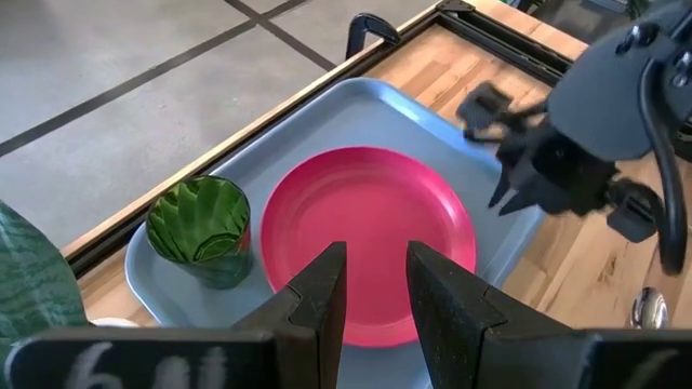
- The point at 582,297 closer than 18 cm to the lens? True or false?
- false
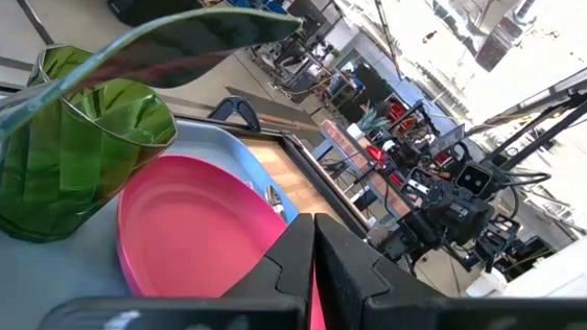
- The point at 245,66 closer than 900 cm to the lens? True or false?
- true
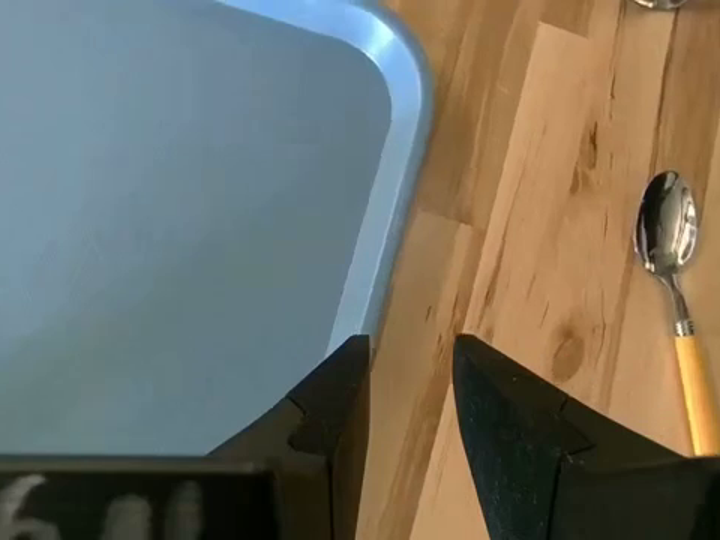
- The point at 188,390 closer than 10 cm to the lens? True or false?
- false
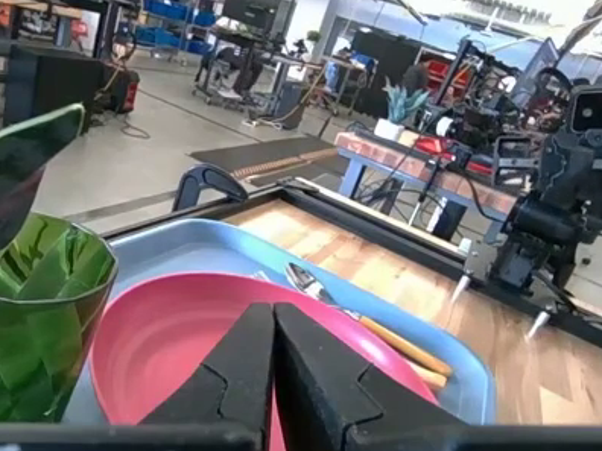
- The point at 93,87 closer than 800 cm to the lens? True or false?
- true
